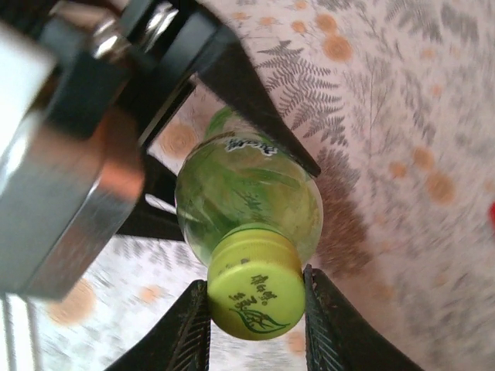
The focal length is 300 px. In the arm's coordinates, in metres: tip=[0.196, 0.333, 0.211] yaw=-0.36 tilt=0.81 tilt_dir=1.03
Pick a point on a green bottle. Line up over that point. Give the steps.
Green bottle: pixel (250, 209)
Spot straight below the gripper: (216, 289)
Error right in the image ≈ 0.000 m
Error up in the image ≈ 0.028 m
Image right, in the arm's axes = (cos(yaw), sin(yaw)) = (cos(-0.36), sin(-0.36)) = (0.936, -0.352)
Image up, in the arm's axes = (-sin(yaw), cos(yaw)) = (0.352, 0.936)
Move = error right × image right + error up × image up = 0.000 × (0.936, -0.352) + 0.028 × (0.352, 0.936) = (0.010, 0.026) m
Target = tip + move = (0.196, 0.333) + (0.010, 0.026) = (0.206, 0.359) m
Length of the move = √(0.010² + 0.026²) = 0.028 m
Lined up already (within 0.02 m)? 0.028 ≥ 0.02, so no
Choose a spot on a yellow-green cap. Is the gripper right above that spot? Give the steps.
Yellow-green cap: pixel (255, 273)
Spot straight below the gripper: (216, 289)
Error right in the image ≈ -0.002 m
Error up in the image ≈ 0.003 m
Image right, in the arm's axes = (cos(yaw), sin(yaw)) = (cos(-0.36), sin(-0.36)) = (0.936, -0.352)
Image up, in the arm's axes = (-sin(yaw), cos(yaw)) = (0.352, 0.936)
Move = error right × image right + error up × image up = -0.002 × (0.936, -0.352) + 0.003 × (0.352, 0.936) = (-0.001, 0.004) m
Target = tip + move = (0.196, 0.333) + (-0.001, 0.004) = (0.195, 0.337) m
Length of the move = √((-0.001)² + 0.004²) = 0.004 m
Lined up (within 0.02 m)? 0.004 < 0.02, so yes
